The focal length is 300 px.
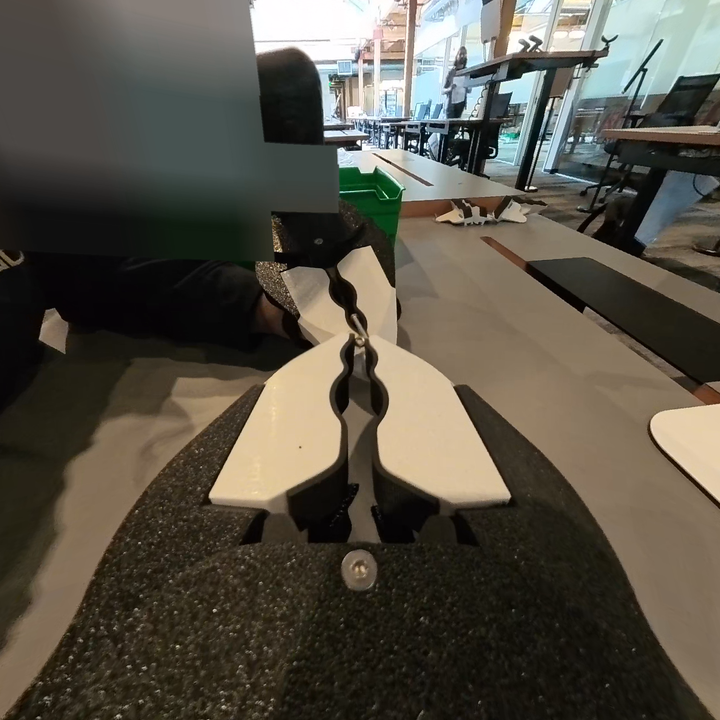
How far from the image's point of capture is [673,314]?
31.5 cm

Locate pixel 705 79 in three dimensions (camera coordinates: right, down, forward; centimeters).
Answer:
(315.5, -256.5, 276.9)

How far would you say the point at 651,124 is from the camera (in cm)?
311.6

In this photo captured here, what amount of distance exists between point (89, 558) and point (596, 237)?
288.6 cm

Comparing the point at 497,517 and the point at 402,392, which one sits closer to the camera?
the point at 497,517

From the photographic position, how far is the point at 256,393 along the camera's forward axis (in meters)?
0.091

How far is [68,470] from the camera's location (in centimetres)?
19.4

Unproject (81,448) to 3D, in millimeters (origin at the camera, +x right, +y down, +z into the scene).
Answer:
(-189, 60, 207)

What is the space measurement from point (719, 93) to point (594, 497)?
5.029 meters

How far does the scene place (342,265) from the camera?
7.58 inches

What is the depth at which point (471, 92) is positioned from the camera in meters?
4.212

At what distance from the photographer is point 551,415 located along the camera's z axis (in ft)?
0.712

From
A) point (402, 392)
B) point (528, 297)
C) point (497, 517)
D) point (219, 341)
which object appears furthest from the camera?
point (528, 297)

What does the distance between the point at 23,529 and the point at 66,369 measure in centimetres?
16.0

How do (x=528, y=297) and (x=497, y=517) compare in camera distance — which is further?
(x=528, y=297)

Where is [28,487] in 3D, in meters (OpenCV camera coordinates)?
(-0.202, 0.078, 0.186)

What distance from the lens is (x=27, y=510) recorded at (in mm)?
174

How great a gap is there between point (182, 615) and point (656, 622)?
0.619 feet

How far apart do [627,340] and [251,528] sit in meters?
0.363

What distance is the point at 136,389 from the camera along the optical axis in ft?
0.825

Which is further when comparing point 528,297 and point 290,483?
point 528,297

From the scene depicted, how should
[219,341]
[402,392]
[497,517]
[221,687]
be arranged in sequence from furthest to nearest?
1. [219,341]
2. [402,392]
3. [497,517]
4. [221,687]

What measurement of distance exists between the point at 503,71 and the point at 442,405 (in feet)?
11.671
